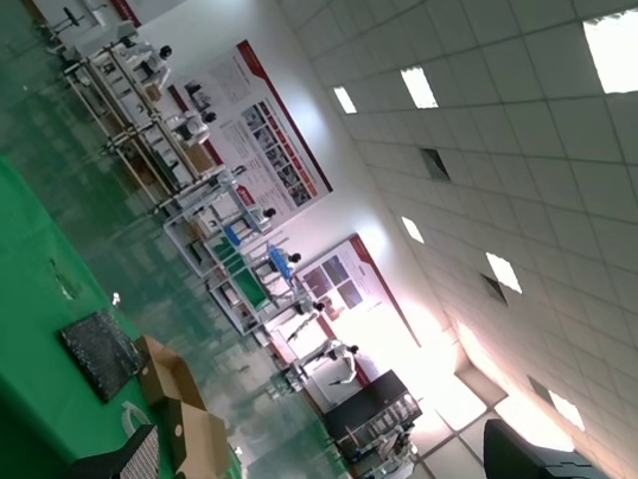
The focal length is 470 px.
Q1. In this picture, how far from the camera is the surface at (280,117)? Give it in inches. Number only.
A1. 316.7

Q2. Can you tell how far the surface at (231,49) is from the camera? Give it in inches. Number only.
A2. 298.8

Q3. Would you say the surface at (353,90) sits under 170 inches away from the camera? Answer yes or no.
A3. No

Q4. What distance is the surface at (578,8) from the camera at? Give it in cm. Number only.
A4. 315.5

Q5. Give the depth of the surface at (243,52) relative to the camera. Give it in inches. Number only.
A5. 301.3

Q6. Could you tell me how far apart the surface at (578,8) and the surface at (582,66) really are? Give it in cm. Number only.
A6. 41.6

